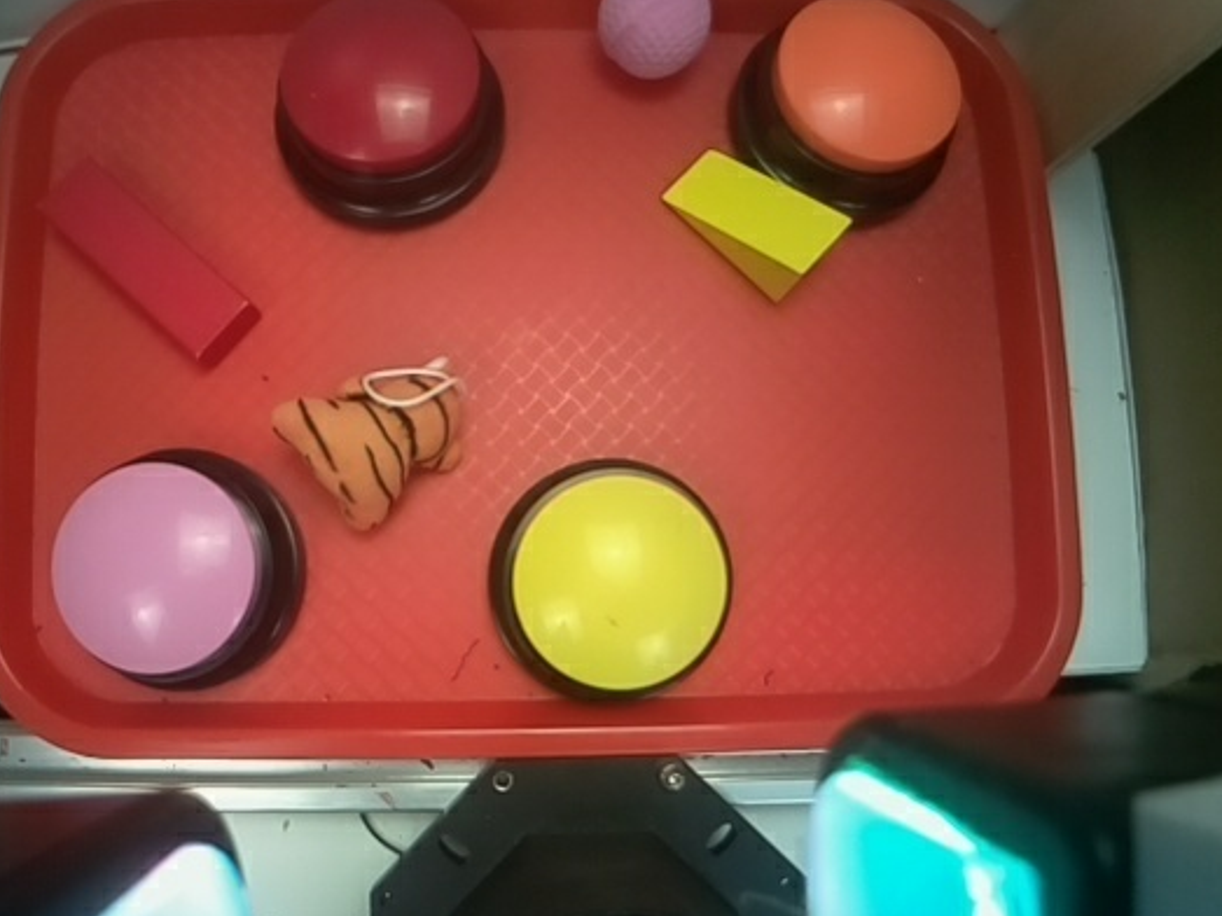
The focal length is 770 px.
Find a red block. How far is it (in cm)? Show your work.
Location: (146, 258)
Edge pixels: (120, 290), (173, 234)
Size in pixels = sqrt((173 - 120)^2 + (290 - 234)^2) = 77 px
Physical size ≈ 2.8 cm
Depth = focal length * physical size / size in pixels = 770 * 2.8 / 77 = 28.0 cm
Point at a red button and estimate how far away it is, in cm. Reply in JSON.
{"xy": [386, 101], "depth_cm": 25.5}
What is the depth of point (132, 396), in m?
0.283
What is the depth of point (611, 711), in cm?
27.5
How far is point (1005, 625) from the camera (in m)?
0.292
